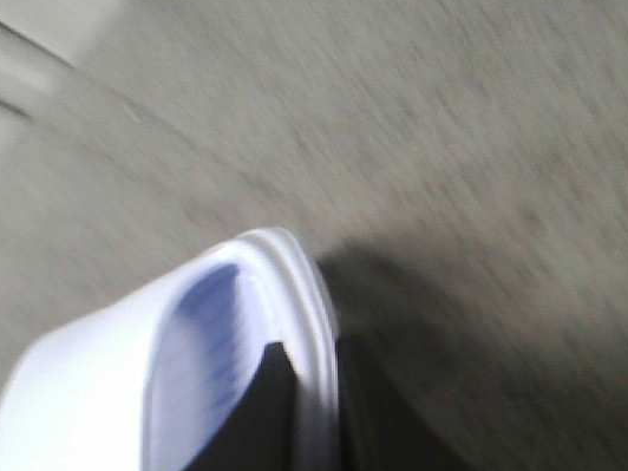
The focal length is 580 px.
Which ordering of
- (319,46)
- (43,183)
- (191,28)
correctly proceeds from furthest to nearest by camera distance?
(43,183), (191,28), (319,46)

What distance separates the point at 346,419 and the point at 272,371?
0.019m

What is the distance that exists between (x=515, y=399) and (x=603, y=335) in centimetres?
3.0

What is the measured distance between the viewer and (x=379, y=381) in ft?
0.311

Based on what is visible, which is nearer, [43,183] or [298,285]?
[298,285]

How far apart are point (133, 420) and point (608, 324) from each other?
127mm

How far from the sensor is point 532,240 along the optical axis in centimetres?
18.1

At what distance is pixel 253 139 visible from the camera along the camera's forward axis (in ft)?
1.020

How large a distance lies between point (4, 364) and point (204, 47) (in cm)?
26.6

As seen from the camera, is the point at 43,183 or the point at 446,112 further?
the point at 43,183

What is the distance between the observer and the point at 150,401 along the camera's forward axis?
0.497 feet

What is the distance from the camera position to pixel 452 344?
18.6cm

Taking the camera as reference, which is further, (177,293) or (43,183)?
(43,183)

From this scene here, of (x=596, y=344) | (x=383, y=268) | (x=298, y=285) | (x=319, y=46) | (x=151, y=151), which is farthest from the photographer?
(x=151, y=151)

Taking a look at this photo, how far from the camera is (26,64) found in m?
0.495

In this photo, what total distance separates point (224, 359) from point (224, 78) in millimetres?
236

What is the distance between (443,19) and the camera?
0.245m

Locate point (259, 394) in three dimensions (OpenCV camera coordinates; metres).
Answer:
(-0.009, 0.025, 0.092)

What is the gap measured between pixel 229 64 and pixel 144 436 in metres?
0.266

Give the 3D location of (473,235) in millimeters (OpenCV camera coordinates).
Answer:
(54, 0, 196)

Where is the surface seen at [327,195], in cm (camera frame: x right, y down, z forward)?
(0.6, -1.8, 25.4)

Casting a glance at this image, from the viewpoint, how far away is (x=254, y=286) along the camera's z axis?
6.37 inches

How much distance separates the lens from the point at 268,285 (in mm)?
126
